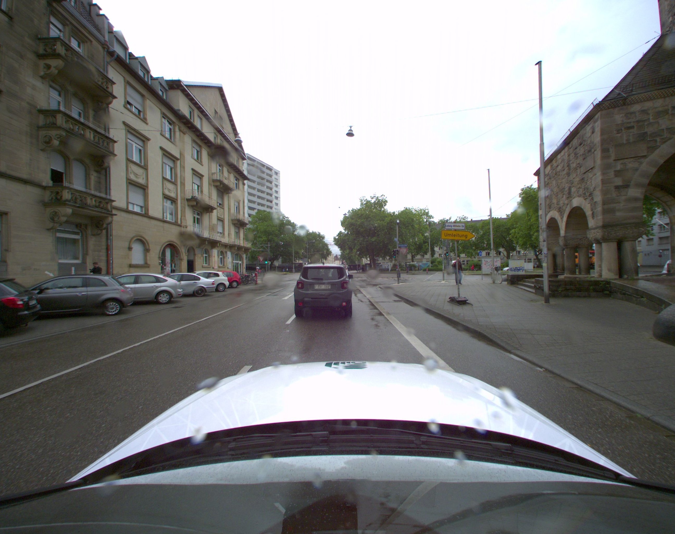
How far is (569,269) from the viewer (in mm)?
11837

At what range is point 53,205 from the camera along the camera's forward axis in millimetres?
12510

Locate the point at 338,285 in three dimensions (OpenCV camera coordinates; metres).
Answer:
(-0.09, 0.57, 7.25)

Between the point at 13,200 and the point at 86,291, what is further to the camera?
the point at 13,200

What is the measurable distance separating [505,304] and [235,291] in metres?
17.5

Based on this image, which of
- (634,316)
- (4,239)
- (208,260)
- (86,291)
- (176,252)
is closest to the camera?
(634,316)

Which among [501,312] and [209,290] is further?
[209,290]

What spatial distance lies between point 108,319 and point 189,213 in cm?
1872

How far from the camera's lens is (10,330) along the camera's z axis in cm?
689

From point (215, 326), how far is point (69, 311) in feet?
20.5

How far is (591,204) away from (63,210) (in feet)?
76.8

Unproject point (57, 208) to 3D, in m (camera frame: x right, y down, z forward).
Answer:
(-14.12, -2.78, 12.54)

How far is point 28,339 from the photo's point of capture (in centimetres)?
640

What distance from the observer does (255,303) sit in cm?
1187

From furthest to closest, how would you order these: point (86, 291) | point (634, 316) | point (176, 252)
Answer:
1. point (176, 252)
2. point (86, 291)
3. point (634, 316)

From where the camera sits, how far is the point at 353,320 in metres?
7.15

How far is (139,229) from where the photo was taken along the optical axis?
18.5 metres

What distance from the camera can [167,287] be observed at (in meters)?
12.4

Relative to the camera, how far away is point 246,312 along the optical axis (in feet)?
30.0

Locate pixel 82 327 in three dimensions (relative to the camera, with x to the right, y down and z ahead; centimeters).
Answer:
(-794, 187, 772)

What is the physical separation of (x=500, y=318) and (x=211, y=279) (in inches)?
608

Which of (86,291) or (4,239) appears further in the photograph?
(4,239)

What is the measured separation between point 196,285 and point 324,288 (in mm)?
11581
